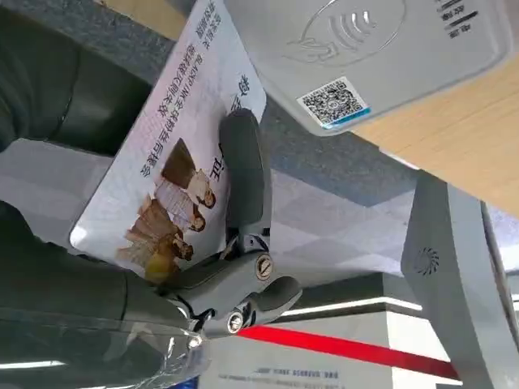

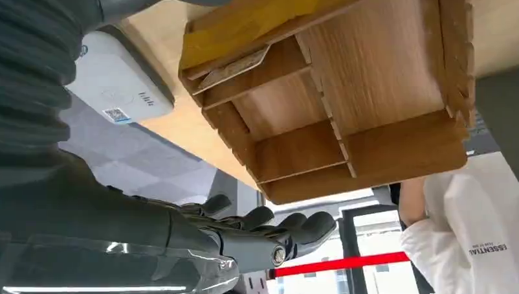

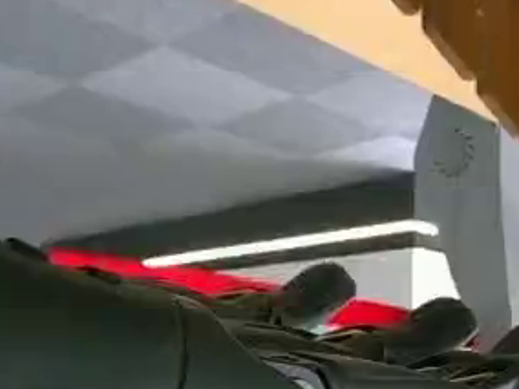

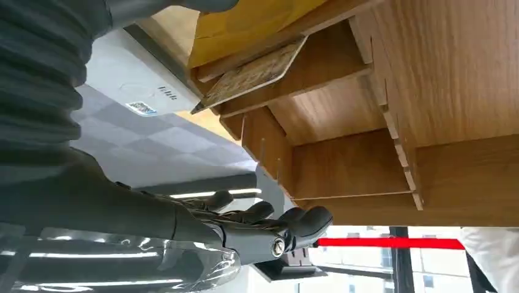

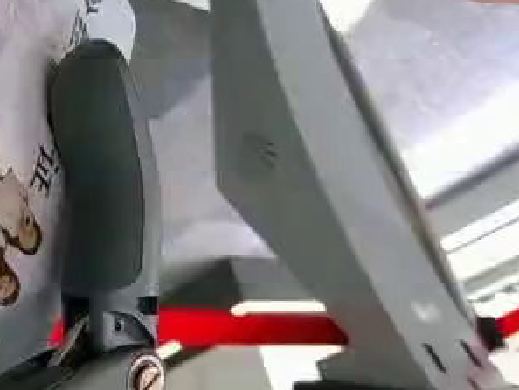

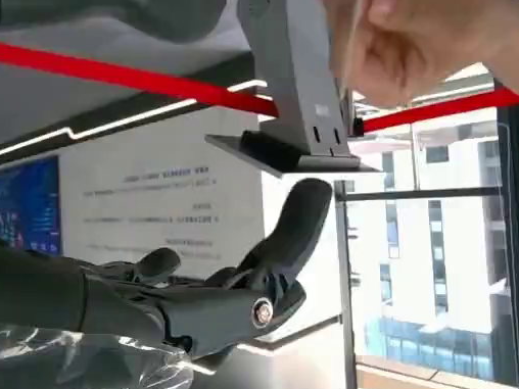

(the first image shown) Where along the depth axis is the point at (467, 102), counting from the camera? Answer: 184mm
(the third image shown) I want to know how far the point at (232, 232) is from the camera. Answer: 4156mm
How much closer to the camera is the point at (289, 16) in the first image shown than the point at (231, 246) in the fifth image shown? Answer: 3108mm
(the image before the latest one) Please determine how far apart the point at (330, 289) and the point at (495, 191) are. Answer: 2393mm
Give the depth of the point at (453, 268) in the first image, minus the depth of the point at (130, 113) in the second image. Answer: 750mm
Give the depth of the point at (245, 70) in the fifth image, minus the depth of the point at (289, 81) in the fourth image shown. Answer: 1204mm
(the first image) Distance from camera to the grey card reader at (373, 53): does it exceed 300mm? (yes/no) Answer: no
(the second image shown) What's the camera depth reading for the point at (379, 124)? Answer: 287mm
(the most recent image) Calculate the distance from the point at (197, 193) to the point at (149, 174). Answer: 657mm
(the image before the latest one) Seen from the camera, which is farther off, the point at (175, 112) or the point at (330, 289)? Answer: the point at (175, 112)
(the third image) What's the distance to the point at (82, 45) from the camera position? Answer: 2355mm
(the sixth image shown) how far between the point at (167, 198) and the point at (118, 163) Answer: 812mm
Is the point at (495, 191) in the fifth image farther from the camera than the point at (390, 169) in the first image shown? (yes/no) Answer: yes
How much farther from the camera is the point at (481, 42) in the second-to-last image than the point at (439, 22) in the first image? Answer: 2263mm
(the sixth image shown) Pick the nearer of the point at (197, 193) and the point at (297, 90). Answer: the point at (297, 90)
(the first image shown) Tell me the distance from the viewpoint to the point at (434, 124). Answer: 201mm
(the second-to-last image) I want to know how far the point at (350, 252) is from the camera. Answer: 1184mm
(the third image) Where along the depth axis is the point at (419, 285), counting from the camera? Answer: 3371mm
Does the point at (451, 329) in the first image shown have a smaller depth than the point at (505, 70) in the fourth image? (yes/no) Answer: no
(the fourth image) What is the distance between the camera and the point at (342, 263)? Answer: 3522mm
